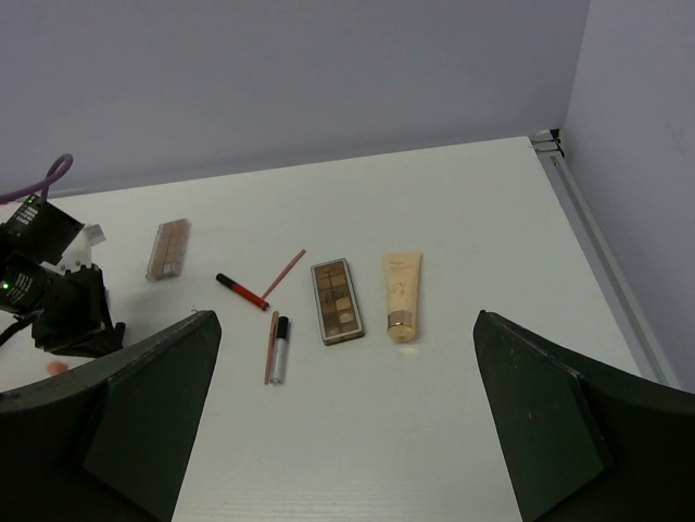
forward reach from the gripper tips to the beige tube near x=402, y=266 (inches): 11.1
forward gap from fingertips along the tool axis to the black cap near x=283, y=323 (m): 0.213
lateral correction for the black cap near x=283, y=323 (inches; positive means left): +3.0
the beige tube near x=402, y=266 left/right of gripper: right
